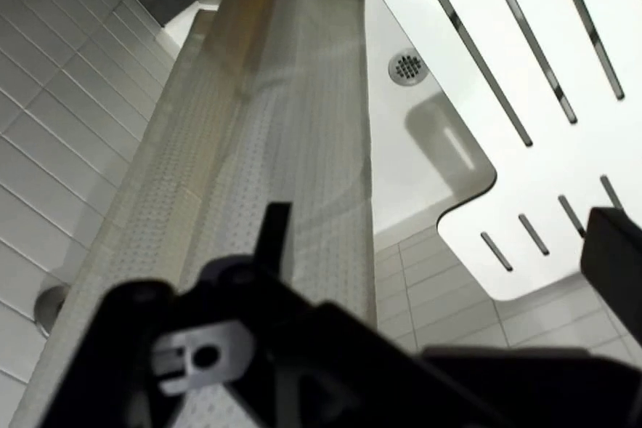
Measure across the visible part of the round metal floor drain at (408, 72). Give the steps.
Actual size ≈ 10.2 cm
Edge pixels: (398, 52), (414, 84)
Size in the image = √((414 − 398)² + (84 − 52)²) = 36 px
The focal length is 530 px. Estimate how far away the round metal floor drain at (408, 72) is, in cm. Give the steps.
Distance = focal length × actual size / size in the image = 530 × 10.2 / 36 = 150.2 cm
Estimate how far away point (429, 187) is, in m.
1.735
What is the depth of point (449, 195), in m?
1.757
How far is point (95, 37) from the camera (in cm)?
111.9
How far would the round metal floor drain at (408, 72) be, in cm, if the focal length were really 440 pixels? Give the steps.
Distance = focal length × actual size / size in the image = 440 × 10.2 / 36 = 124.7 cm
